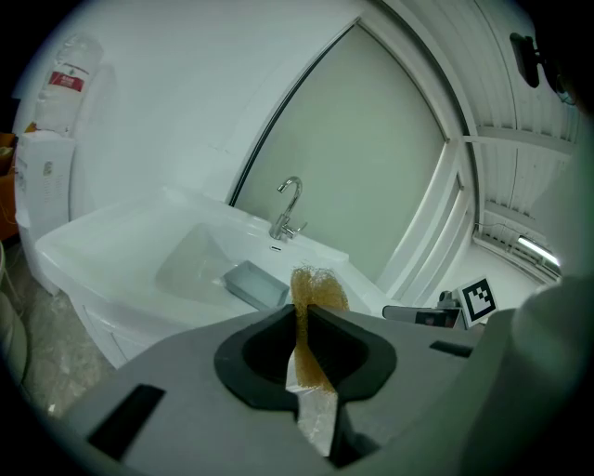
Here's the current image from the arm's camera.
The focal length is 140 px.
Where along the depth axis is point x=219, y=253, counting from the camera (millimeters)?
473 mm
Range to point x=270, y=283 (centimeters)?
52.1 cm
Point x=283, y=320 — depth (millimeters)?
85 mm
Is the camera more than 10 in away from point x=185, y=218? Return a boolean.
True
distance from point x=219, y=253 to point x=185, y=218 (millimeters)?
171 mm
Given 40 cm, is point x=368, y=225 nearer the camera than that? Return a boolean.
False
